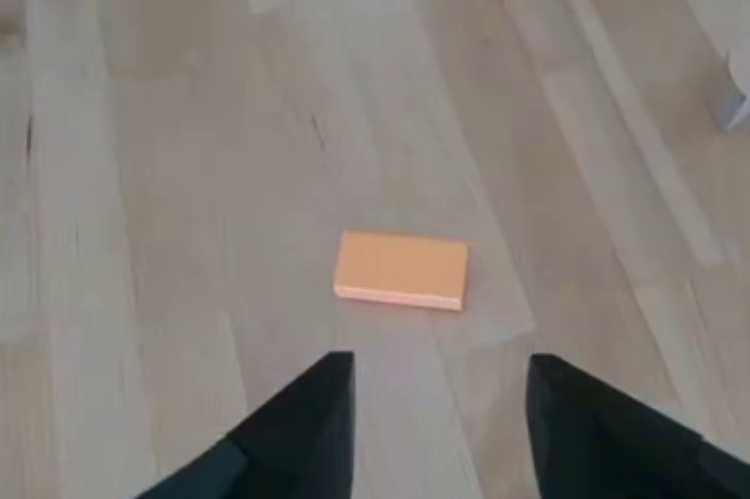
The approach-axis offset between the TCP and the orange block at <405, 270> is 20 centimeters.
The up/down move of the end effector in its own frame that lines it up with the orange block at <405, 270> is 5 centimeters down.
